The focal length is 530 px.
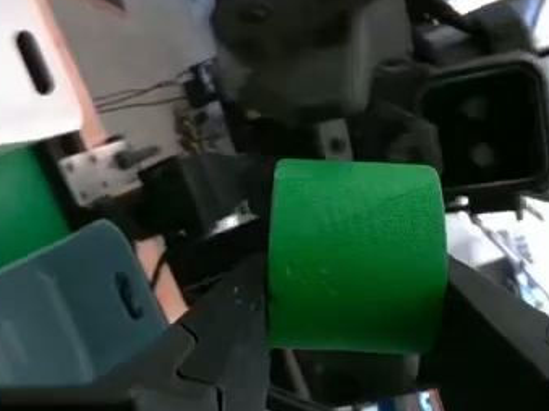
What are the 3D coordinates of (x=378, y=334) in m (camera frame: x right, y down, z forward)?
(0.019, 0.024, 0.097)

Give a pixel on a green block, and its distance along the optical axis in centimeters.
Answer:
(355, 256), 9.3 centimeters

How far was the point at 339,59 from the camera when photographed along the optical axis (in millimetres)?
136

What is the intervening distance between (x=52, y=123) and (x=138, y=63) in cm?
294.1

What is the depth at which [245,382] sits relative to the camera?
0.076 m

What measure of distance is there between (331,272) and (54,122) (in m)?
0.406

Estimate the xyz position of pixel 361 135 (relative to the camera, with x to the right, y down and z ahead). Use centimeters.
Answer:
(3.2, -2.5, 18.7)

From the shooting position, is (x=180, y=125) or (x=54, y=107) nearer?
(x=54, y=107)

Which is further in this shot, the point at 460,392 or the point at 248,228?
the point at 248,228

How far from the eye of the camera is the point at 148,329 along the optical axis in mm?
462

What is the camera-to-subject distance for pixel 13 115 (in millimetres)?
439

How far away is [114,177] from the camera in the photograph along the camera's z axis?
0.604m

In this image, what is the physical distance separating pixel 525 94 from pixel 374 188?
121 millimetres

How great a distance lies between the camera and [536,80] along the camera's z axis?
18.5 cm

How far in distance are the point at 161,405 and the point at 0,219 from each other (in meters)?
0.446

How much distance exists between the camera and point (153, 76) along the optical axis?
334.8cm

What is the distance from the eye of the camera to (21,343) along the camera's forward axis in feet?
1.327

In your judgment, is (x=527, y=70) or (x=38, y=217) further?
(x=38, y=217)
